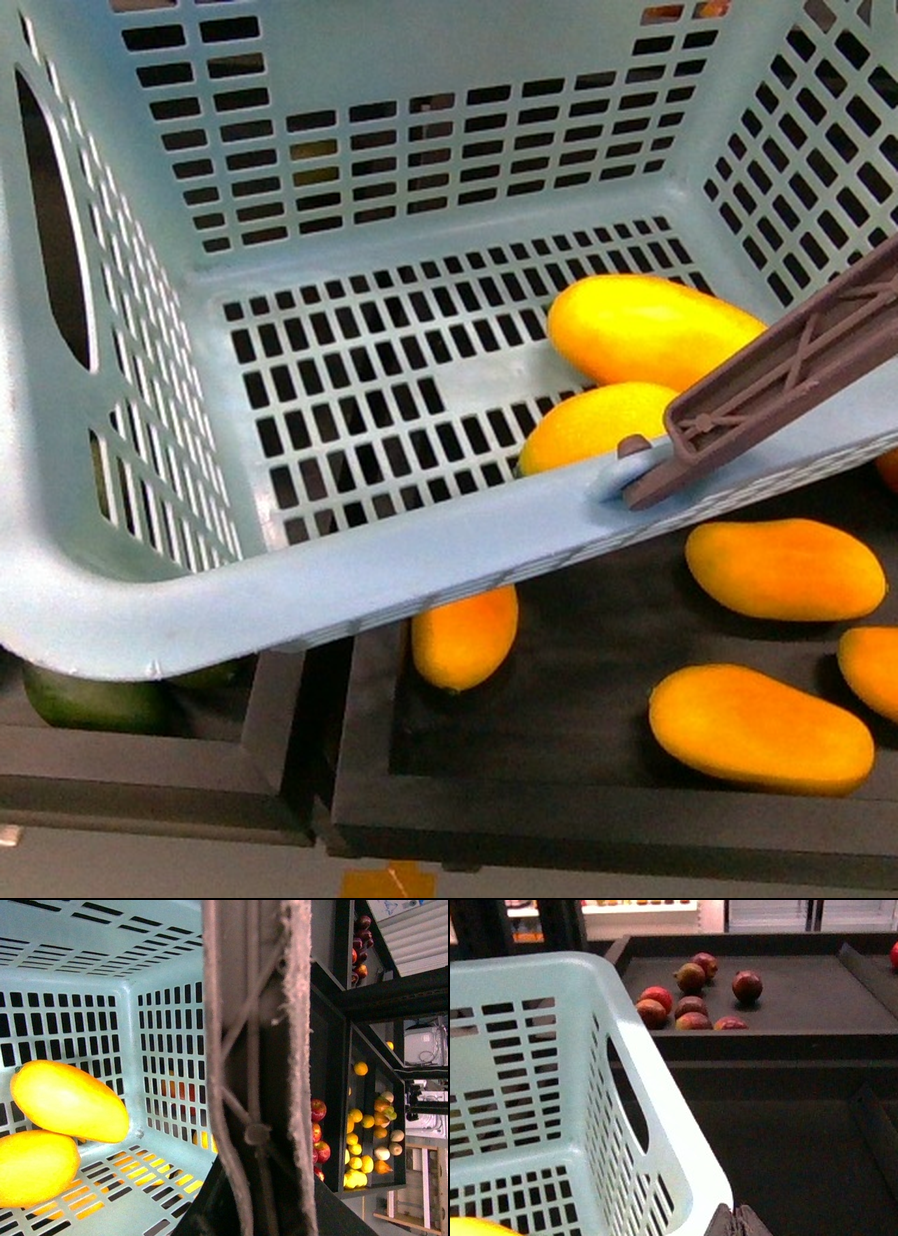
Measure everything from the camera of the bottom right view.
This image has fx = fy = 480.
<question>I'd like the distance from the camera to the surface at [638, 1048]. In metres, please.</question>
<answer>I'd say 0.295 m.</answer>
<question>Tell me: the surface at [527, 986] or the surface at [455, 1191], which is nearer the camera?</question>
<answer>It's the surface at [527, 986].</answer>
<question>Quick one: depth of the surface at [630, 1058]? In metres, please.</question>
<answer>0.288 m, roughly.</answer>
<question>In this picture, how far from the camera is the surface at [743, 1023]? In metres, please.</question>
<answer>Around 0.993 m.</answer>
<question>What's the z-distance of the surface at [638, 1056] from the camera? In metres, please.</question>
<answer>Looks like 0.288 m.</answer>
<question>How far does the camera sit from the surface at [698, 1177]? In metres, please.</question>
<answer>I'd estimate 0.209 m.</answer>
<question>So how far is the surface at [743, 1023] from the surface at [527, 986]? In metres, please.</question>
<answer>About 0.666 m, straight-line.</answer>
